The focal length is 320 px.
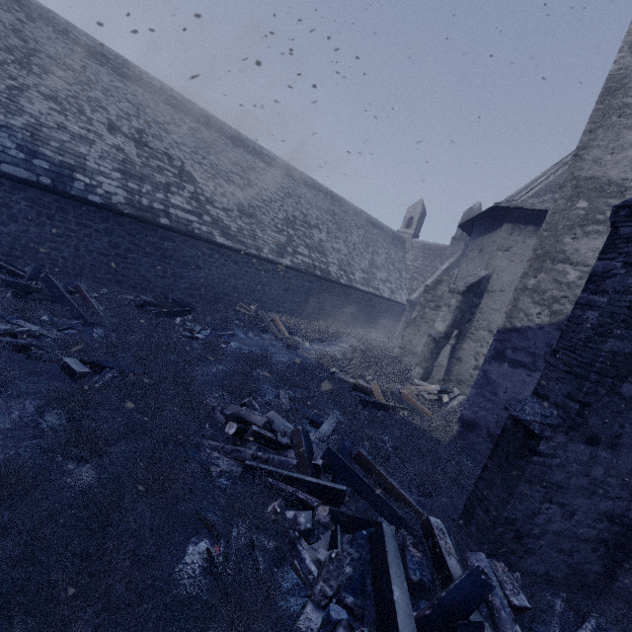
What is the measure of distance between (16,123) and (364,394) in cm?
1233

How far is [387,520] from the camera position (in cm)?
423

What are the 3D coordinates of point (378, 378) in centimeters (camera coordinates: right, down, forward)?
(206, 206, 1040)

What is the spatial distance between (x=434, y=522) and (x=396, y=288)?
68.5 feet

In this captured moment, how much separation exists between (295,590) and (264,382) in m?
4.82

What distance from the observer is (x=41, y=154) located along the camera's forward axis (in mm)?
9016

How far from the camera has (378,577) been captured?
316 centimetres

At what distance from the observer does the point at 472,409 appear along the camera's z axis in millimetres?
7418

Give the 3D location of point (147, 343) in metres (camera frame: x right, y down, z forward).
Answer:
(-3.70, 0.60, 6.95)

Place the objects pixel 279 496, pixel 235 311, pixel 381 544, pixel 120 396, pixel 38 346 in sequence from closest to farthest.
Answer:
pixel 381 544 → pixel 279 496 → pixel 120 396 → pixel 38 346 → pixel 235 311

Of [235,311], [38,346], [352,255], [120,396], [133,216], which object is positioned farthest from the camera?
[352,255]

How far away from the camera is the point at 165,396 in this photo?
5137 mm

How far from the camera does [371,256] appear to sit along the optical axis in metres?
23.2

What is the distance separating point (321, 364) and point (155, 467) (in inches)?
283

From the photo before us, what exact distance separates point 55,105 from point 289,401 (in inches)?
475

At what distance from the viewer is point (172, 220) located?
11273mm

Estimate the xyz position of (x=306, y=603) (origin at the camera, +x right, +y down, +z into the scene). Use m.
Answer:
(-0.09, 2.66, 2.92)

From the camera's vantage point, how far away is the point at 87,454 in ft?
12.3

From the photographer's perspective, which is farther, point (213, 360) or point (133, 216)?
point (133, 216)

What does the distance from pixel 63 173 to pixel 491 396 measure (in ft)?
42.6

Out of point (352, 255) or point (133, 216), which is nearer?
point (133, 216)

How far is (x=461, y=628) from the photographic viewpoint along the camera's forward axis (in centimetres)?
266

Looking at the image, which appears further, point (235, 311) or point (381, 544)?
point (235, 311)
